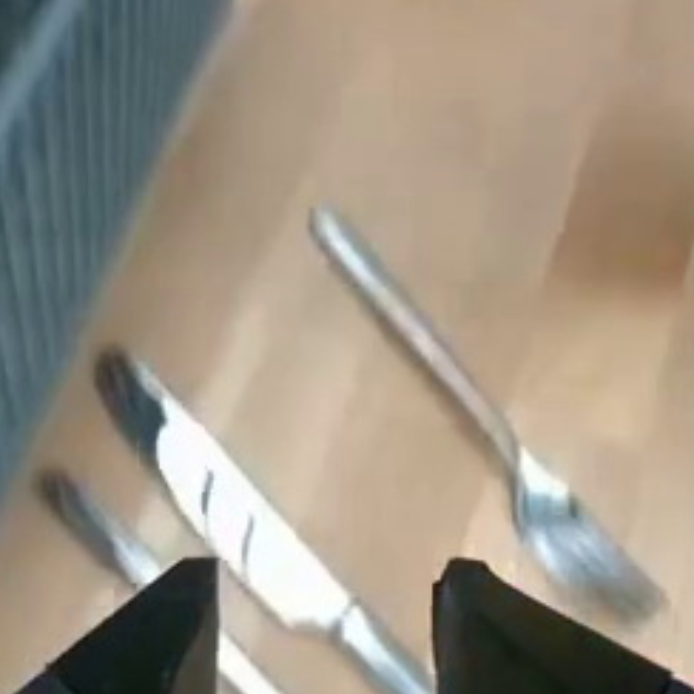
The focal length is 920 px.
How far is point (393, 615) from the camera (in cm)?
27.2
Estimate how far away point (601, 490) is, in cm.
29.4
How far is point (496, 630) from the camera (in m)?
0.082
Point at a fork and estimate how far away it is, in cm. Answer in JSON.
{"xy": [550, 507], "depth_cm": 28.8}
